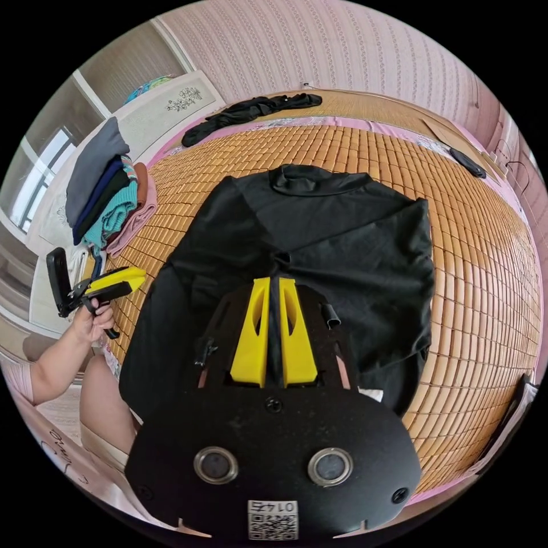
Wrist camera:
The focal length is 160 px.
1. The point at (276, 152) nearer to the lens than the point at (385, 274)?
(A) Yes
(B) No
(B) No
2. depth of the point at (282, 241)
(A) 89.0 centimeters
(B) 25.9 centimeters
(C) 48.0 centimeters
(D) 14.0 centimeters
(B) 25.9 centimeters
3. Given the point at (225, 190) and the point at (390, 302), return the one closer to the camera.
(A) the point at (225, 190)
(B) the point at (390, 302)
(B) the point at (390, 302)
